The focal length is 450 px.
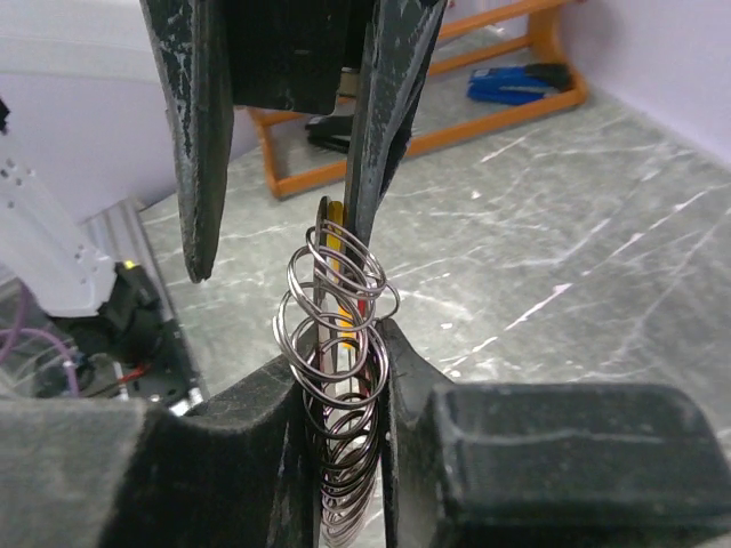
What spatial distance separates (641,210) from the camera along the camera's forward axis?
0.566 meters

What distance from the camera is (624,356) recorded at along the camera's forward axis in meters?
0.474

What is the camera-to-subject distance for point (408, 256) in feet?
1.938

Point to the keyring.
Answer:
(337,297)

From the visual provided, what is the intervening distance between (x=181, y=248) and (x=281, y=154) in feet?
0.722

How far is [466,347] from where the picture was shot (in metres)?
0.511

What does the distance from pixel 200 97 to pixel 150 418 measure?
10.2cm

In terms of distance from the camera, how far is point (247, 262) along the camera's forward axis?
63.5 cm

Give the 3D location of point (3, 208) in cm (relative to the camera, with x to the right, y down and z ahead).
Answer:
(-27.7, -4.7, 33.2)

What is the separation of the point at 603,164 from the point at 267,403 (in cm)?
65.5

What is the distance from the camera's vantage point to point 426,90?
0.764 metres

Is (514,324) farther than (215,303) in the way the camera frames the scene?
No

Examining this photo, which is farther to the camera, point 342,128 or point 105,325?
point 342,128

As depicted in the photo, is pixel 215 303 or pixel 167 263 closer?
pixel 215 303

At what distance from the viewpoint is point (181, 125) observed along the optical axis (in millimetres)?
120

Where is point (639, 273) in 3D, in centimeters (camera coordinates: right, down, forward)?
(31.0, 0.3, 52.2)

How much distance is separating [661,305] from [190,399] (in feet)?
1.820

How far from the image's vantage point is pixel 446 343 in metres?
0.517
